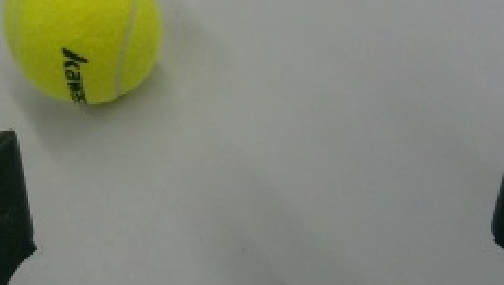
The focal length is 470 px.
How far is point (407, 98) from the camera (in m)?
0.222
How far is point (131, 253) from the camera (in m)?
0.190
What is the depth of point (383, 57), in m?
0.235
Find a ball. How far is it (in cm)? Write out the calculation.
Location: (83, 25)
Opposite edges: (5, 25), (161, 25)
Apparent size = 161 - 5 = 156 px
Real size ≈ 6.2 cm
Distance from the camera = focal length * real size / apparent size = 470 * 6.2 / 156 = 18.7 cm
